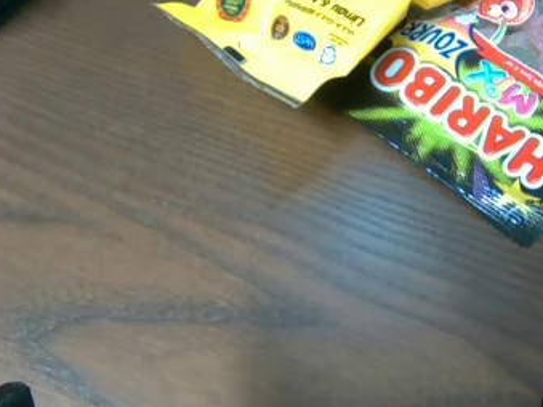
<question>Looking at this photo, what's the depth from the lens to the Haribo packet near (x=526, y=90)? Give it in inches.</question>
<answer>9.2</answer>
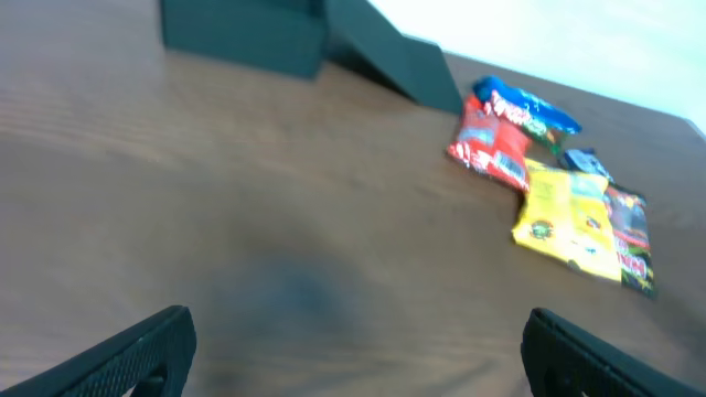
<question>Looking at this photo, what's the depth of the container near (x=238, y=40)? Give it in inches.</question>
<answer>16.3</answer>
